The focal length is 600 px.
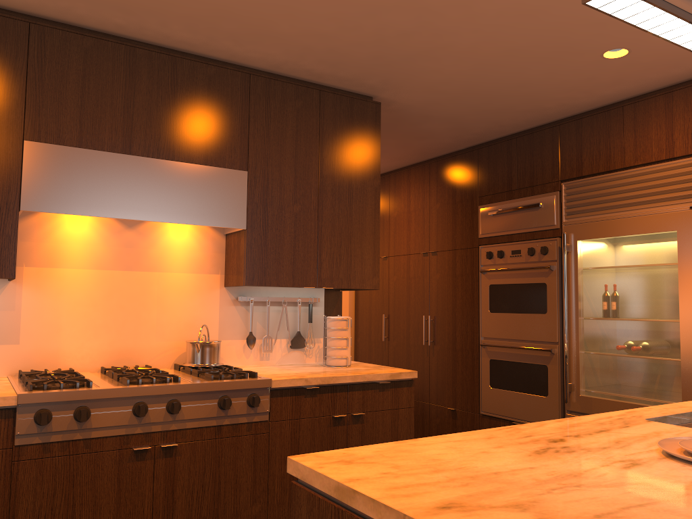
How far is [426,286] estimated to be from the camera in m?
5.26

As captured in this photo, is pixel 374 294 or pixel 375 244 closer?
pixel 375 244

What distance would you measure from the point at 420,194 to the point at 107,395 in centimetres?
356

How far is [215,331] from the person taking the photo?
3424 millimetres

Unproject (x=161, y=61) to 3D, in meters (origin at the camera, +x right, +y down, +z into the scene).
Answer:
(-0.94, -1.01, 3.04)

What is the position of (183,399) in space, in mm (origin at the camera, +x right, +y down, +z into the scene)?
(-718, 616, 2647)

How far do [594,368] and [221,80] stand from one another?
2.86 m

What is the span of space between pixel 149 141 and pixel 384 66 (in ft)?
4.35

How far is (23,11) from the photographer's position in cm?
273

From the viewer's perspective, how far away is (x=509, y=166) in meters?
4.52

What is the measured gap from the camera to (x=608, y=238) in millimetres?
3791

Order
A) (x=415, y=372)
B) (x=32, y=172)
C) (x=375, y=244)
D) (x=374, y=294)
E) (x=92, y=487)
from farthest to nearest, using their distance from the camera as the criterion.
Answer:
(x=374, y=294)
(x=375, y=244)
(x=415, y=372)
(x=32, y=172)
(x=92, y=487)

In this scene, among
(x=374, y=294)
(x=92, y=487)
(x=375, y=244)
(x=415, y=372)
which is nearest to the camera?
(x=92, y=487)

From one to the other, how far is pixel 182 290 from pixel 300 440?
1.07 meters

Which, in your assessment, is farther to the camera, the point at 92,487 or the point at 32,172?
the point at 32,172

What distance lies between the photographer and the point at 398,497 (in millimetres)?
1130

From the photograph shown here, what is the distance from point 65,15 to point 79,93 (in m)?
0.35

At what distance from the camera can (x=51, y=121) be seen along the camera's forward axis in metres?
2.75

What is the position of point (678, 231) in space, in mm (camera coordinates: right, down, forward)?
(1882, -159, 3395)

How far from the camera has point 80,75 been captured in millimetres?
2829

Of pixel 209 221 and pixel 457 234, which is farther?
pixel 457 234

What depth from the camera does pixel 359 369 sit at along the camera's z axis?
336cm

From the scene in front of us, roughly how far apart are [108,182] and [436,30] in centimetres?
173
